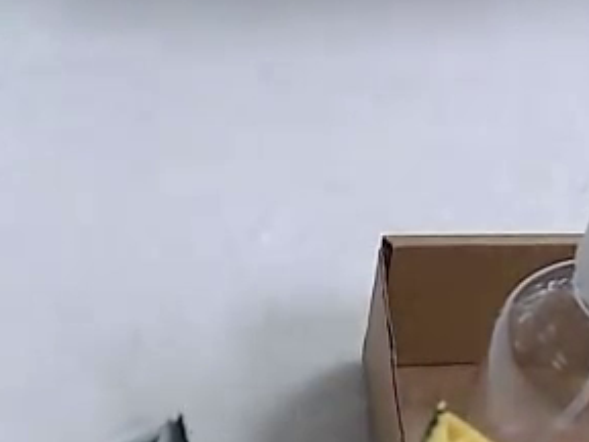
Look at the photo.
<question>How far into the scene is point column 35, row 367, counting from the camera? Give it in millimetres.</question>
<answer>Maybe 283 millimetres.</answer>
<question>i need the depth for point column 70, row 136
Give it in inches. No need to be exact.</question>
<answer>Looks like 14 inches.</answer>
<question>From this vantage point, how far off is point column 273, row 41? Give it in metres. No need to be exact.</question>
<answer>0.42 metres.</answer>
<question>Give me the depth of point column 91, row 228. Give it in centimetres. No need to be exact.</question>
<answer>Close to 33 centimetres.</answer>
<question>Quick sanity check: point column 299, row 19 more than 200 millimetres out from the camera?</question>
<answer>yep</answer>
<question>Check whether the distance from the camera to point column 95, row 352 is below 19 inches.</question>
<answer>yep</answer>
